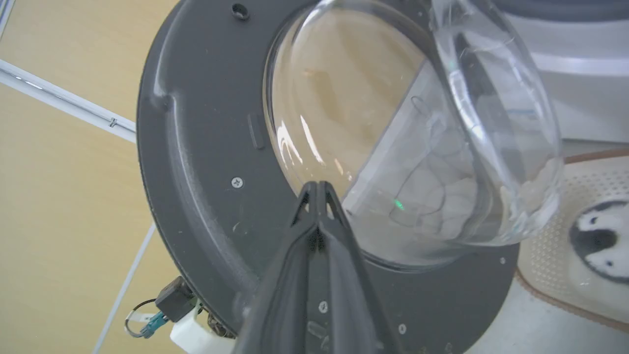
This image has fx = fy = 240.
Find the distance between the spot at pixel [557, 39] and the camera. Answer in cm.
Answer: around 31.2 centimetres
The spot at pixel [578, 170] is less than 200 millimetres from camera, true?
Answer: no
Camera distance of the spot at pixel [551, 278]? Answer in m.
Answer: around 0.418 metres
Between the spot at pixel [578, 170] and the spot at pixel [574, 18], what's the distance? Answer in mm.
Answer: around 258 millimetres
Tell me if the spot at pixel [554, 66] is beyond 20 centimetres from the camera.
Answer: yes
